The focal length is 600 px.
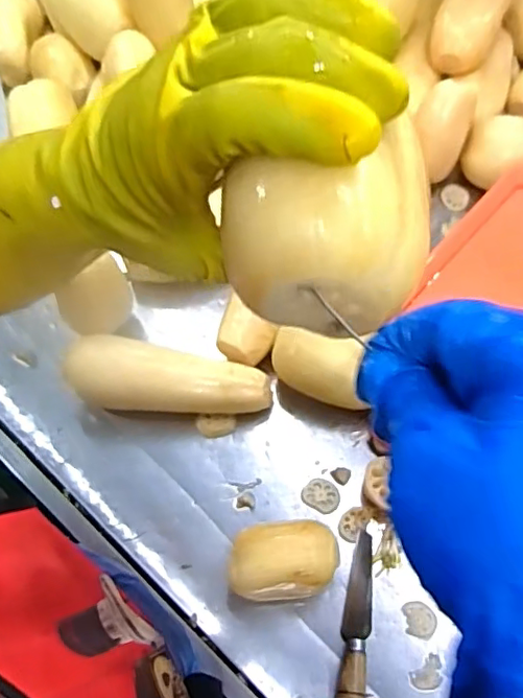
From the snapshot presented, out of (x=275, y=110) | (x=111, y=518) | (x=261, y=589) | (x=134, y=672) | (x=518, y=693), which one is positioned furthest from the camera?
(x=111, y=518)

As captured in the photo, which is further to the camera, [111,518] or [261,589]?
[111,518]

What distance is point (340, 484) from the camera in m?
0.597

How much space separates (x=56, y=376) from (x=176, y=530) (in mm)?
228

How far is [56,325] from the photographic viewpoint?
72.2 centimetres

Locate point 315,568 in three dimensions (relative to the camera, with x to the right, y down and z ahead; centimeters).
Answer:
(4.7, 19.5, 49.1)

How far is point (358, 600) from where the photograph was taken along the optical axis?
52.4 centimetres

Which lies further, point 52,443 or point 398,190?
point 52,443

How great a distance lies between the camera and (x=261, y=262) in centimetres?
23.7

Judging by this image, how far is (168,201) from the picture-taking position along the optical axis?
26.4 cm

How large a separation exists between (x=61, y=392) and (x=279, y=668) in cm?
38.0

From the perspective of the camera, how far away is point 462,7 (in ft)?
2.655

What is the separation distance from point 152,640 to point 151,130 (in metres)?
0.234

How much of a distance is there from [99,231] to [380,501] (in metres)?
0.376

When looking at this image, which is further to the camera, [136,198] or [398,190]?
[136,198]

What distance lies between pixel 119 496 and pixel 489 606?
1.691 feet

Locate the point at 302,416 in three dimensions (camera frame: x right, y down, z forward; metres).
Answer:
(0.044, 0.081, 0.648)

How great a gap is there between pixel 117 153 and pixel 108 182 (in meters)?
0.016

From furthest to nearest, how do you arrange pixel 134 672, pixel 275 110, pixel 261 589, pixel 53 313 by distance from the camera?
1. pixel 53 313
2. pixel 261 589
3. pixel 134 672
4. pixel 275 110

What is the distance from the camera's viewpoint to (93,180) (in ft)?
0.921

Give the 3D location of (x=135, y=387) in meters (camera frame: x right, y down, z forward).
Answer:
(-0.128, 0.048, 0.622)

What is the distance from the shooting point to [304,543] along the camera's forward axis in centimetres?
50.4

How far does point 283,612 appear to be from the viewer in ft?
1.743
